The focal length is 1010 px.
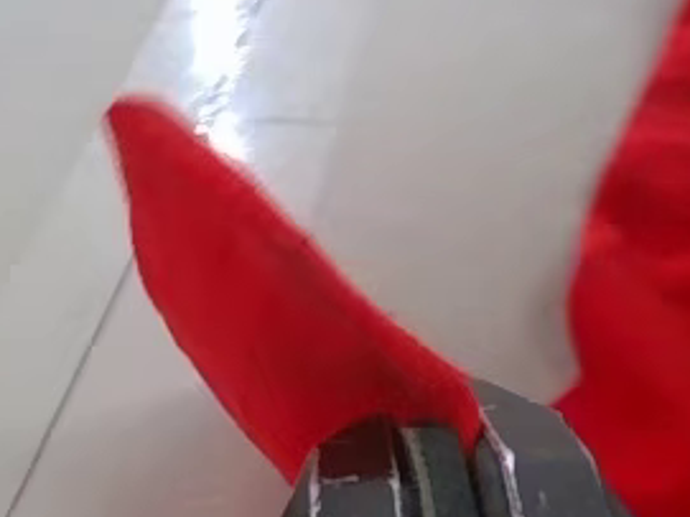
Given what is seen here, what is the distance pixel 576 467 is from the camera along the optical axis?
0.229ft

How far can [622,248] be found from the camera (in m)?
0.212

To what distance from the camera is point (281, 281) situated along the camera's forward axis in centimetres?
9.7

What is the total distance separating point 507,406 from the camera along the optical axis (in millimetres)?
78

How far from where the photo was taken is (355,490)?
0.069m

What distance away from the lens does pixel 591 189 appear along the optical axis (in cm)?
23.6

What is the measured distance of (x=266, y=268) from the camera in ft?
0.322

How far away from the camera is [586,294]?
7.93 inches
